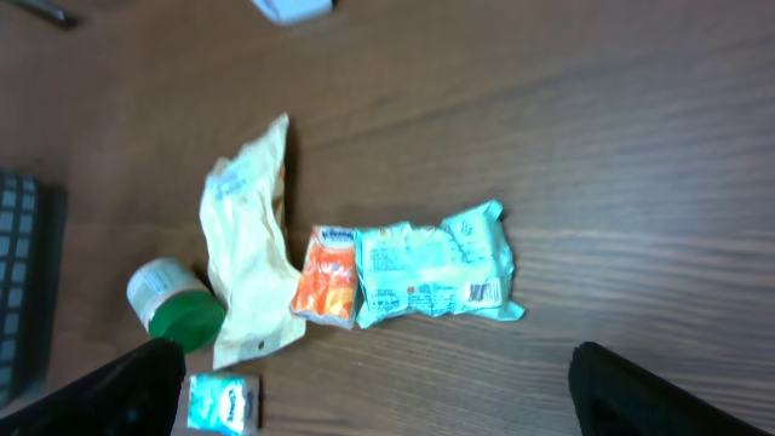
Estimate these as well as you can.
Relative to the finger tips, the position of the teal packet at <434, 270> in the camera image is higher.
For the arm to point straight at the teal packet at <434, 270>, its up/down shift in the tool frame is 8.3 cm down.
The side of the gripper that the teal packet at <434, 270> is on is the right.
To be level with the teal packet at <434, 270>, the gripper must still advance 17.1 cm.
